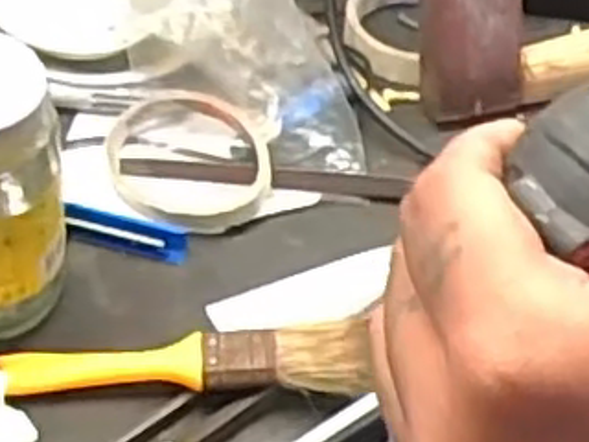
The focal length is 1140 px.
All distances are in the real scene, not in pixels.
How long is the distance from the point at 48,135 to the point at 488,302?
299 millimetres

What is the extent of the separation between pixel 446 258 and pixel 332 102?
40.6cm

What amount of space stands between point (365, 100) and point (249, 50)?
7.5cm

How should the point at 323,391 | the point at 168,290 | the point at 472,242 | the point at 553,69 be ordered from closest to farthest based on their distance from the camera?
1. the point at 472,242
2. the point at 323,391
3. the point at 168,290
4. the point at 553,69

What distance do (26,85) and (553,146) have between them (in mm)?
261

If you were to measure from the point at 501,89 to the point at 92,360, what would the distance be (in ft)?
0.919

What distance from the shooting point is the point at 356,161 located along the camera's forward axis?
61.2 centimetres

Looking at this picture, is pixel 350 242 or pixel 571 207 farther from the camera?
pixel 350 242

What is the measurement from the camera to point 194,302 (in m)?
0.569

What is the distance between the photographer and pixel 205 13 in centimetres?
61.5

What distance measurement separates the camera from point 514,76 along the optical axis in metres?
0.638

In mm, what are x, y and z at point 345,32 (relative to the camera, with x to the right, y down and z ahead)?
(31, -114, 688)

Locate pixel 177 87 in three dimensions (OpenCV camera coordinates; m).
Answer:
(-0.064, -0.073, 0.625)

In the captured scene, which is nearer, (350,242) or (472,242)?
(472,242)

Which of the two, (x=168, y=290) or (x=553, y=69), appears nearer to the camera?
(x=168, y=290)

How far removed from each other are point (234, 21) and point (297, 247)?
13.3cm

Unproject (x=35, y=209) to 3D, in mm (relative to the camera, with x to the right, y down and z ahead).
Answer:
(-109, -5, 480)

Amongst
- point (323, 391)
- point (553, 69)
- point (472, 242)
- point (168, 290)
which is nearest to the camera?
point (472, 242)

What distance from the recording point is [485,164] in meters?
0.249

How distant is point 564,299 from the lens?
0.213 metres

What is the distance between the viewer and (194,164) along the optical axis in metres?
0.602

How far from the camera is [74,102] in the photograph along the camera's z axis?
2.083 feet

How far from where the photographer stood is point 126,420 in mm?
519
